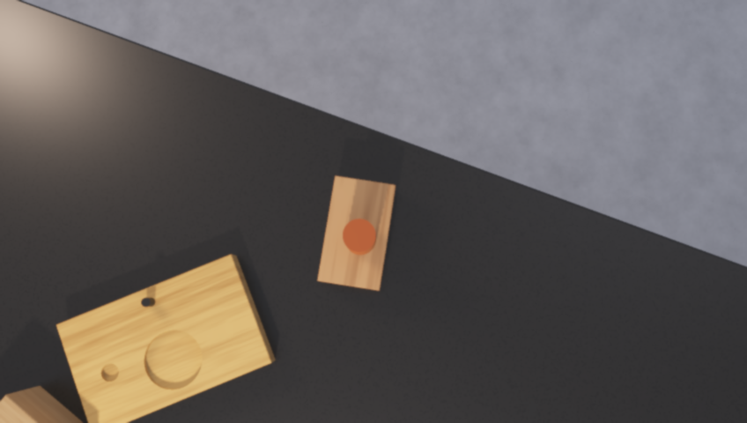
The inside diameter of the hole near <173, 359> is 0.038 meters.
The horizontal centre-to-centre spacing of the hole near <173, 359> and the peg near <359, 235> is 0.144 meters.
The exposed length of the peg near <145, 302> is 0.009 meters.
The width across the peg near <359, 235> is 0.020 meters.
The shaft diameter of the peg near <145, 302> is 0.006 meters.
